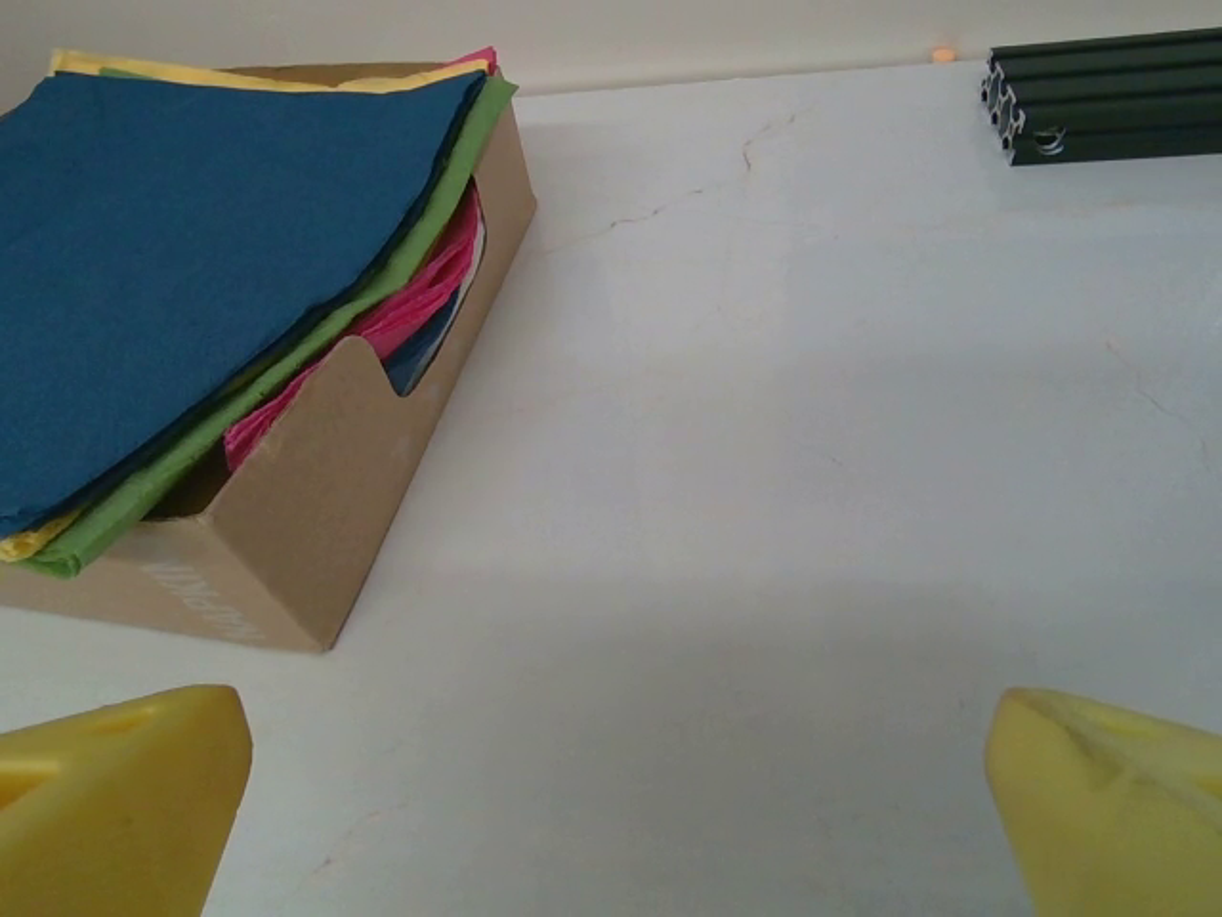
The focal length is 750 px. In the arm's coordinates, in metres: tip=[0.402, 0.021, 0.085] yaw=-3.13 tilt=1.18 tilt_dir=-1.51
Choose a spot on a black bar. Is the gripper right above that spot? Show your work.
Black bar: pixel (1108, 88)
Spot straight below the gripper: (659, 865)
Error right in the picture ≈ 0.189 m
Error up in the picture ≈ 0.267 m
Picture right, in the arm's axes = (cos(yaw), sin(yaw)) = (cos(-3.13), sin(-3.13)) = (-1.000, -0.012)
Picture up, in the arm's axes = (-sin(yaw), cos(yaw)) = (0.012, -1.000)
Move = error right · picture right + error up · picture up = 0.189 · (-1.000, -0.012) + 0.267 · (0.012, -1.000) = (-0.186, -0.269) m
Goal = tip + move = (0.402, 0.021) + (-0.186, -0.269) = (0.216, -0.248) m
Distance to move = √((-0.186)² + (-0.269)²) = 0.327 m
Lined up (within 0.02 m)? 0.327 ≥ 0.02, so no
